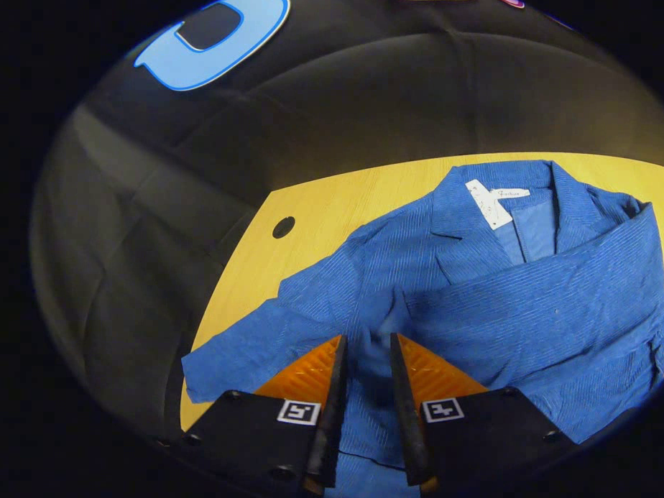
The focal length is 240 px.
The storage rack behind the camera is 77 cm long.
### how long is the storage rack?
The storage rack is 77 cm long.

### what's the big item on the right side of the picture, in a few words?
a blue corduroy jacket

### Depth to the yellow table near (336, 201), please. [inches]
Around 15.6 inches

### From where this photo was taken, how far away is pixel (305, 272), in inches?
Around 12.5 inches

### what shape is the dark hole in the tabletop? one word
Round

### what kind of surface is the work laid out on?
It's laid out on a light yellowish wood-look tabletop.

